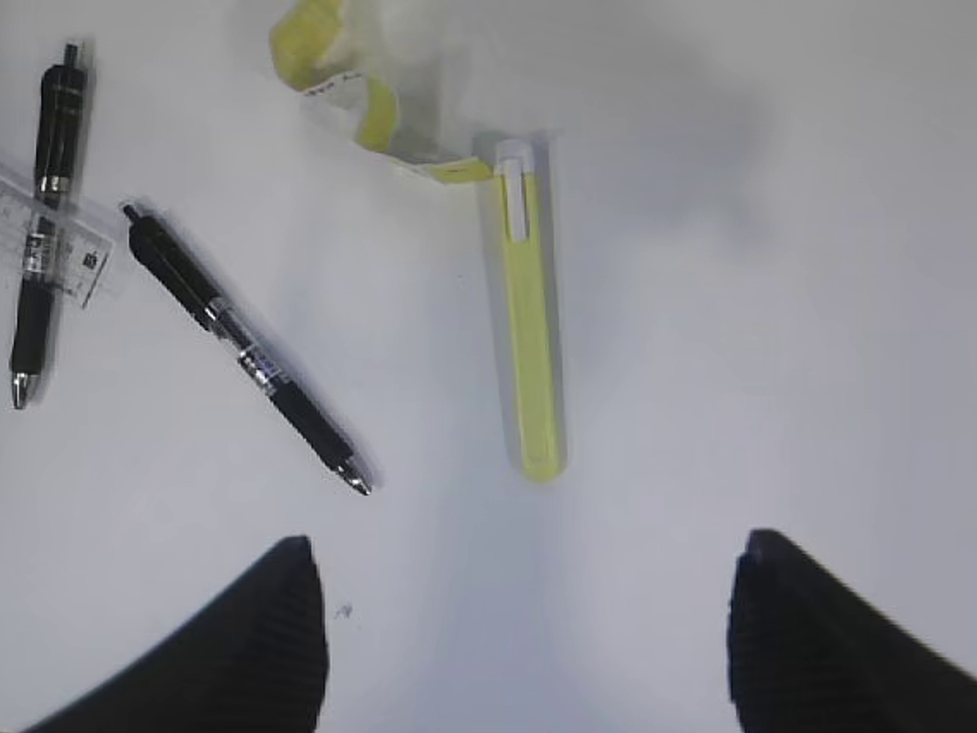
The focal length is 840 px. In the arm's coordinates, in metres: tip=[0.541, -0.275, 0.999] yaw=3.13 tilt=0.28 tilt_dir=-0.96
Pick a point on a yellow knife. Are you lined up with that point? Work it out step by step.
Yellow knife: at (528, 327)
Spot straight below the gripper: (601, 342)
Error right in the picture ≈ -0.026 m
Error up in the picture ≈ 0.007 m
Picture right, in the arm's axes = (cos(yaw), sin(yaw)) = (cos(3.13), sin(3.13)) = (-1.000, 0.012)
Picture up, in the arm's axes = (-sin(yaw), cos(yaw)) = (-0.012, -1.000)
Move = error right × picture right + error up × picture up = -0.026 × (-1.000, 0.012) + 0.007 × (-0.012, -1.000) = (0.026, -0.007) m
New position = tip + move = (0.541, -0.275) + (0.026, -0.007) = (0.567, -0.282) m
Distance to move = √(0.026² + (-0.007)²) = 0.027 m
Lined up (within 0.02 m)? 0.027 ≥ 0.02, so no
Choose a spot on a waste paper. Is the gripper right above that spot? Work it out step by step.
Waste paper: at (348, 78)
Spot straight below the gripper: (601, 342)
Error right in the picture ≈ -0.094 m
Error up in the picture ≈ 0.097 m
Picture right, in the arm's axes = (cos(yaw), sin(yaw)) = (cos(3.13), sin(3.13)) = (-1.000, 0.012)
Picture up, in the arm's axes = (-sin(yaw), cos(yaw)) = (-0.012, -1.000)
Move = error right × picture right + error up × picture up = -0.094 × (-1.000, 0.012) + 0.097 × (-0.012, -1.000) = (0.093, -0.098) m
New position = tip + move = (0.541, -0.275) + (0.093, -0.098) = (0.634, -0.373) m
Distance to move = √(0.093² + (-0.098)²) = 0.135 m
Lined up (within 0.02 m)? 0.135 ≥ 0.02, so no
